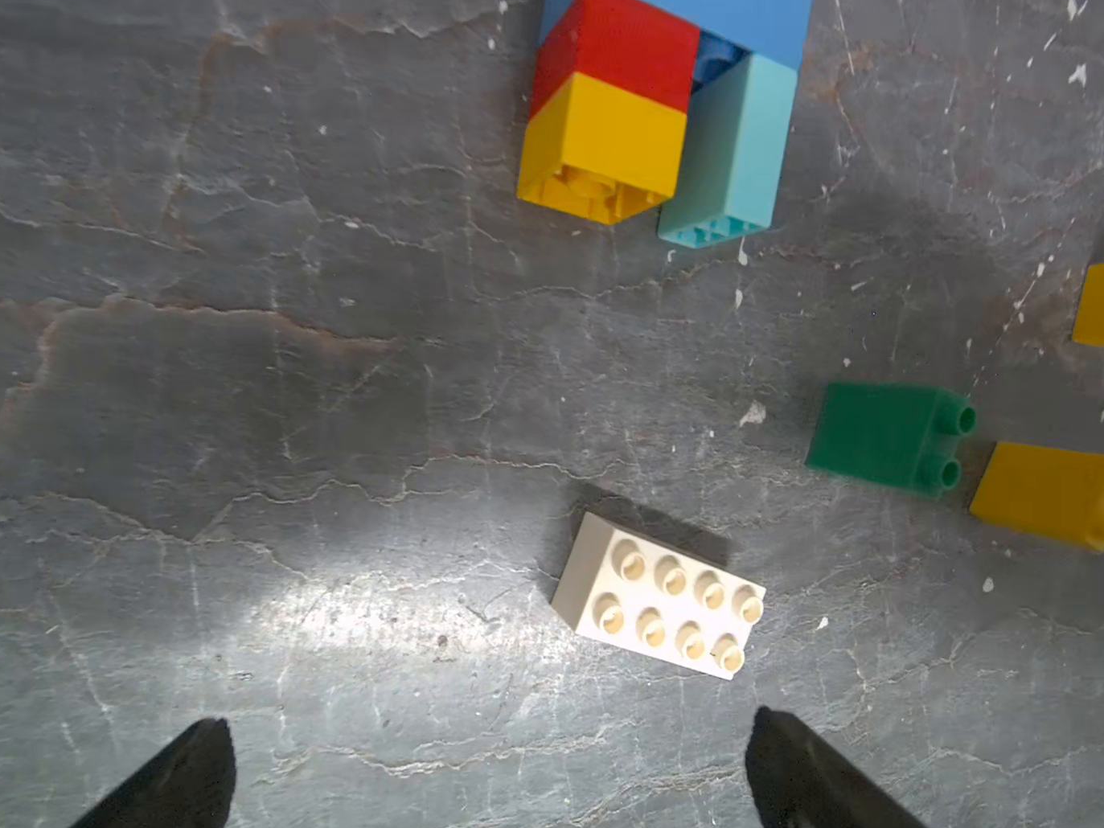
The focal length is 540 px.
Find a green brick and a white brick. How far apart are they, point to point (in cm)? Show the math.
Green brick: pixel (888, 438), depth ≈ 17.6 cm
White brick: pixel (661, 597), depth ≈ 16.6 cm
Offset in the image plane ≈ 9.0 cm
Depth offset = 17.6 − 16.6 = 1.0 cm
Total distance = √(offset in the image plane² + depth offset²) = √(9.0² + 1.0²) = 9.1 cm
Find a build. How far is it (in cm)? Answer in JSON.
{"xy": [658, 112], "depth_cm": 13.2}
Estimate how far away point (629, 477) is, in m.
0.18
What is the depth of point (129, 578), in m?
0.14
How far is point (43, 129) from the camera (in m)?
0.12
